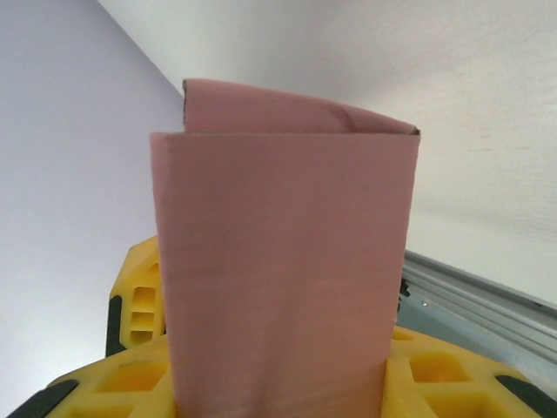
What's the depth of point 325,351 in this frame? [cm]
Approx. 6.3 cm
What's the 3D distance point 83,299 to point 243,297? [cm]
Approx. 75.8 cm
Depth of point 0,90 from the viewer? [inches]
Approx. 22.5 in
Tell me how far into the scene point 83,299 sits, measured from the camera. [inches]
Approx. 26.9 in
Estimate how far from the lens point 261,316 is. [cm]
Approx. 5.8 cm
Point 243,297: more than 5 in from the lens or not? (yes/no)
No
